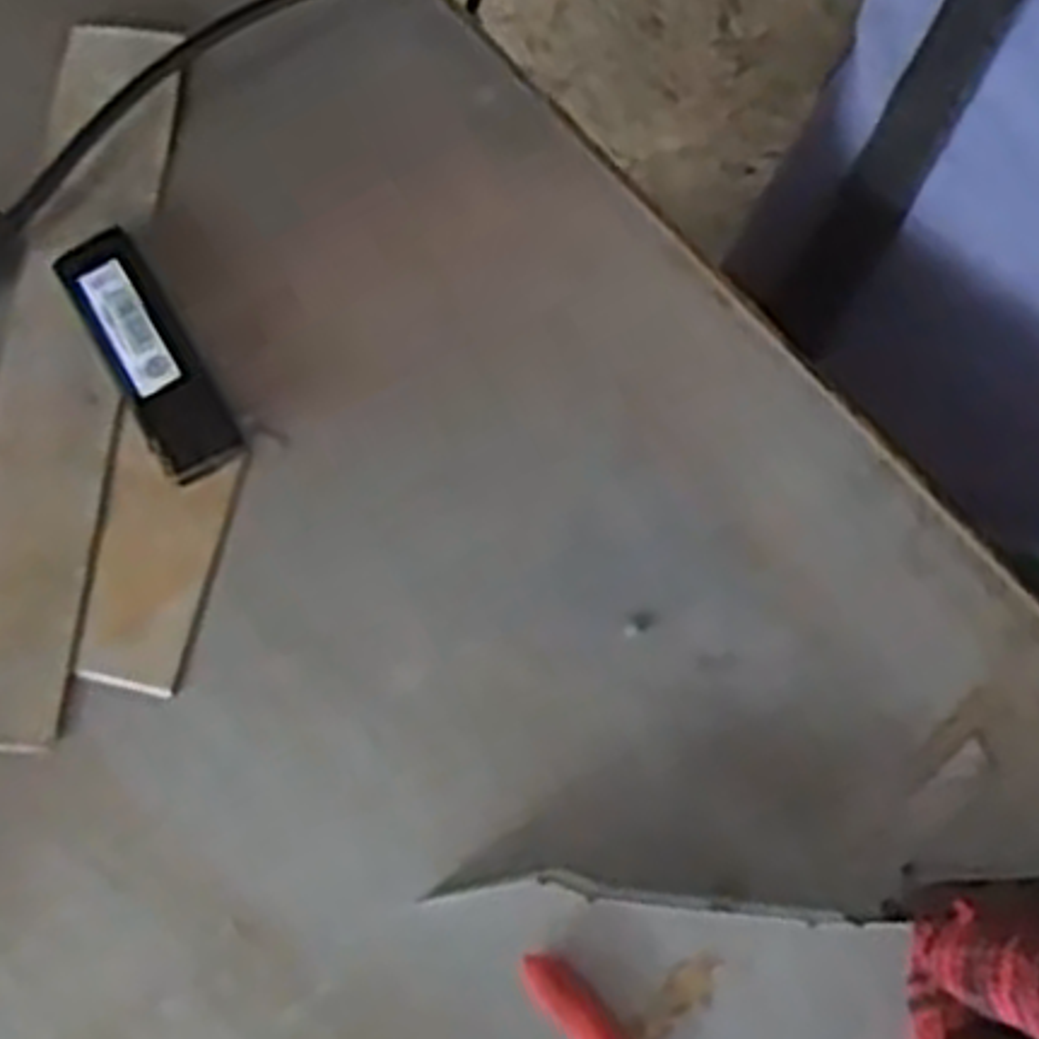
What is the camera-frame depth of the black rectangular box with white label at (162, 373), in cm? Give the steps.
Edge pixels: (86, 241), (216, 473)
Actual span across the view ≈ 7.7 cm
Apparent span = √((216 - 86)² + (473 - 241)²) = 266 px
Focal length ≈ 1740 px
Distance from the camera = focal length · actual span / apparent span = 1740 · 7.7 / 266 = 50.4 cm
